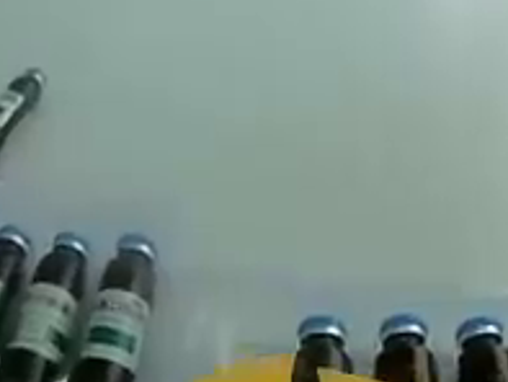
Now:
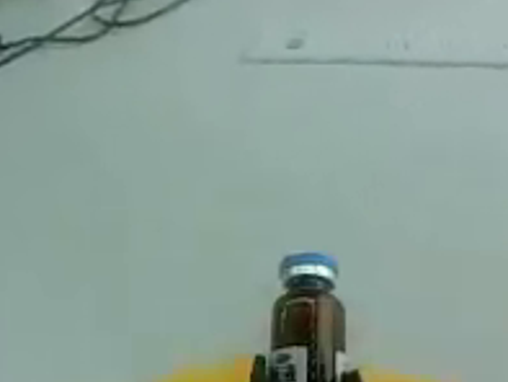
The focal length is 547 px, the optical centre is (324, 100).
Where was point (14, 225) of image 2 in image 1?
out of view
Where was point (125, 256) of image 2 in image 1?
out of view
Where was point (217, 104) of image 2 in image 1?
out of view
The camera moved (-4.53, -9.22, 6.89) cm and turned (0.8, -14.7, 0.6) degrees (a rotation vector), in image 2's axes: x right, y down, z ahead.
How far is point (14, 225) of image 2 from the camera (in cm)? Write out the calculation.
In image 1: out of view, so can't triangulate
Estimated depth ≈ 29.4 cm
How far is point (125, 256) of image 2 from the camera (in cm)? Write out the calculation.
In image 1: out of view, so can't triangulate
Estimated depth ≈ 26.9 cm
